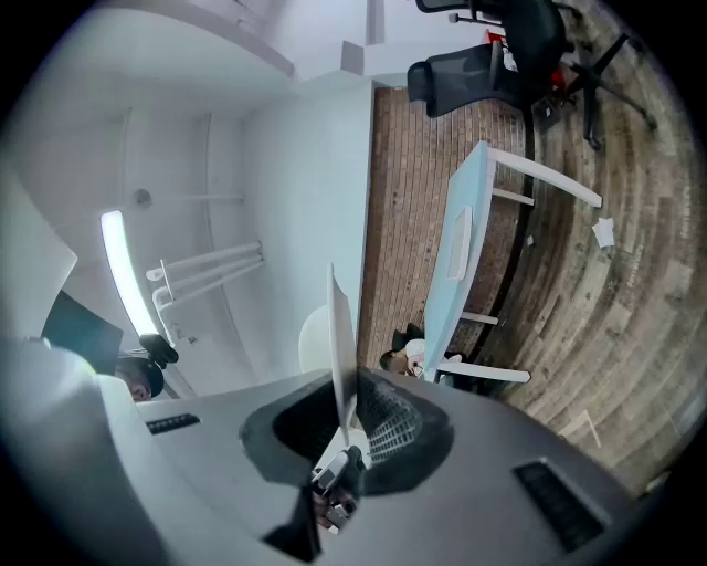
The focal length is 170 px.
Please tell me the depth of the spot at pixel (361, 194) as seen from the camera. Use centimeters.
~132.1 centimeters

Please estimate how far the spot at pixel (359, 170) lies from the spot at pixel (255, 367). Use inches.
~129.0 inches

